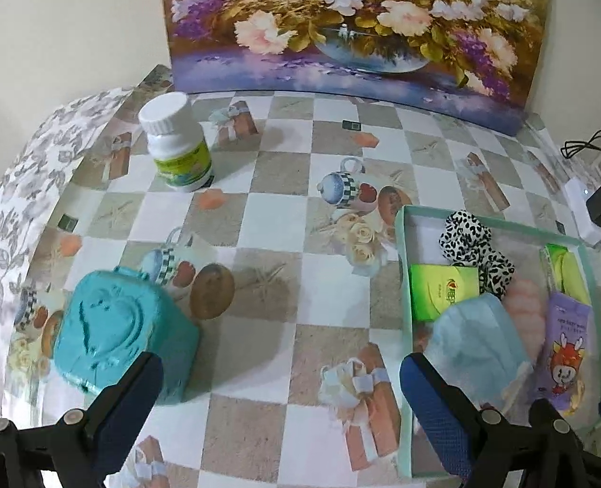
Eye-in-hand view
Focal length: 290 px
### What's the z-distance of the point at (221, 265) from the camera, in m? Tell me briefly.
The point at (221, 265) sits about 0.263 m away.

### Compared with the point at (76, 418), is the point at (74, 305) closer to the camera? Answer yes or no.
no

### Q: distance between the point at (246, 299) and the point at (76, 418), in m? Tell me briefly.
I get 0.195 m.

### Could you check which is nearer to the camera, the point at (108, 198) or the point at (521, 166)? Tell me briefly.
The point at (108, 198) sits closer.

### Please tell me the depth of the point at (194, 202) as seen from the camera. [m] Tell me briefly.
Around 0.302 m.

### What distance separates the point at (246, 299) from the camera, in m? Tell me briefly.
Somewhere near 0.247 m.

